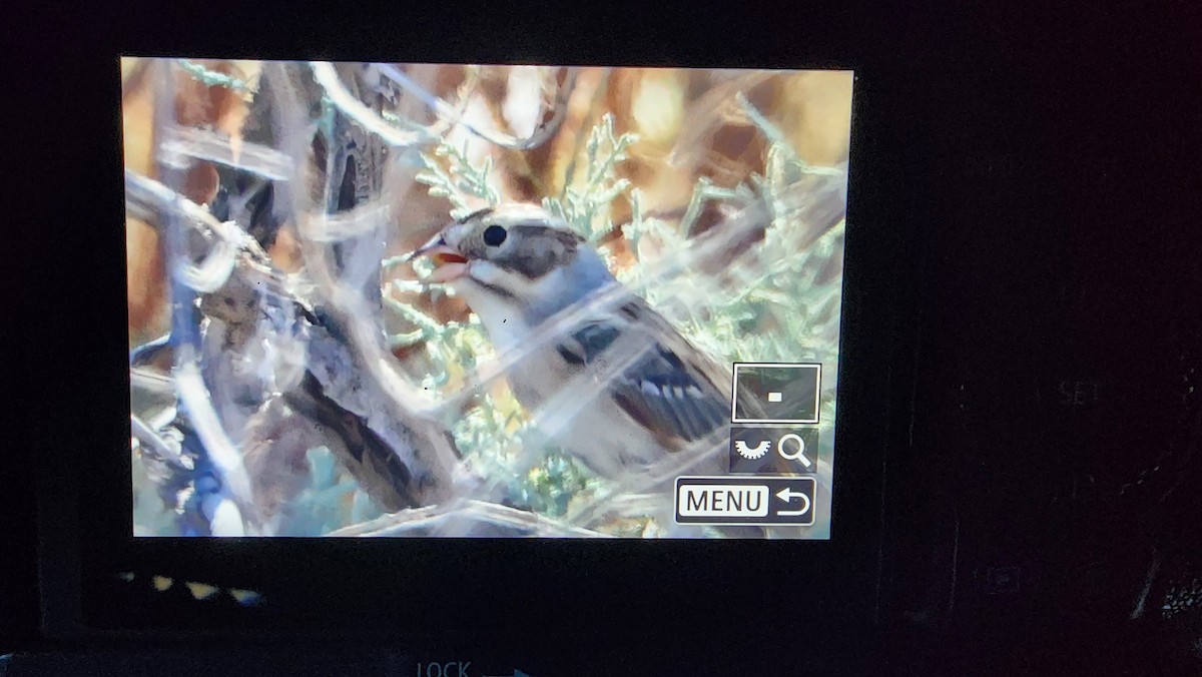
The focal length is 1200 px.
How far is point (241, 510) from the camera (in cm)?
10.6
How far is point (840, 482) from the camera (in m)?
0.107
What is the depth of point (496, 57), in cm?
10.1
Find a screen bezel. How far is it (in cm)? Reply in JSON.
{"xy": [500, 565], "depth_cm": 10.7}
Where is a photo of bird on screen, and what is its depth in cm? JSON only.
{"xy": [476, 292], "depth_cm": 10.4}
